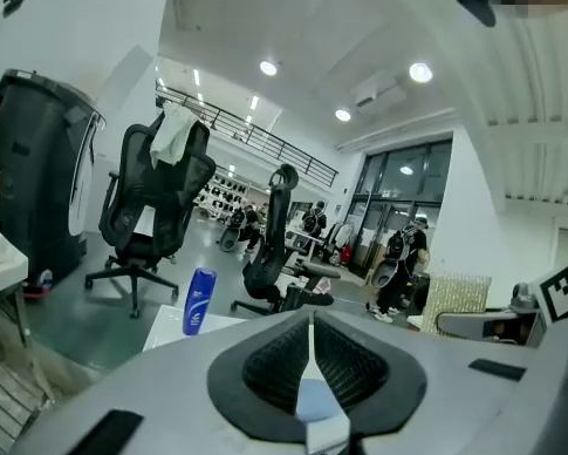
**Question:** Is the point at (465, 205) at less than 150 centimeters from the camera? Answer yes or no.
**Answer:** No.

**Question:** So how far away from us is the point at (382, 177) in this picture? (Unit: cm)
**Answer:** Approx. 522.3 centimeters.

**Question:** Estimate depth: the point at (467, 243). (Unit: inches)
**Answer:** Approx. 90.5 inches.

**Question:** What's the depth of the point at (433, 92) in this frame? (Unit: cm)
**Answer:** Approx. 282.2 centimeters.

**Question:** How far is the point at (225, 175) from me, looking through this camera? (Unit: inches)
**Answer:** Approx. 228.6 inches.

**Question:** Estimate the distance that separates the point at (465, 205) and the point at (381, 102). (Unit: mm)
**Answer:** Approx. 3751 millimeters.

